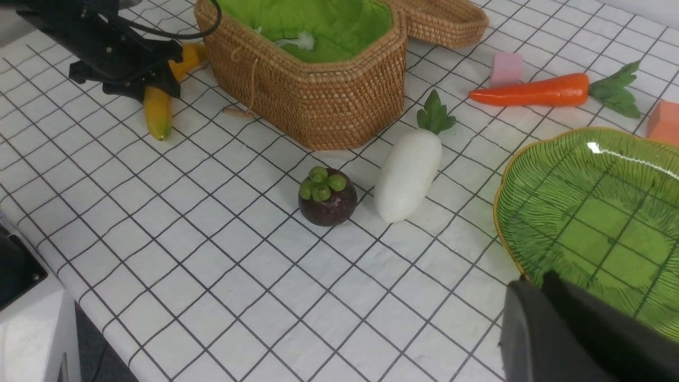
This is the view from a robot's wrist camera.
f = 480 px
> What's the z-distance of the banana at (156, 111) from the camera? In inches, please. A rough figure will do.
24 in
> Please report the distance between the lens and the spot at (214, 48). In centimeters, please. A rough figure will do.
62 cm
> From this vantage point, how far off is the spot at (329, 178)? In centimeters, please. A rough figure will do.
51 cm
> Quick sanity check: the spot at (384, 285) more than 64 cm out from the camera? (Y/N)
N
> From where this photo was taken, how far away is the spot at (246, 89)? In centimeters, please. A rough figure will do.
63 cm
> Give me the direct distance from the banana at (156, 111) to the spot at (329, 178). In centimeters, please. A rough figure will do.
27 cm
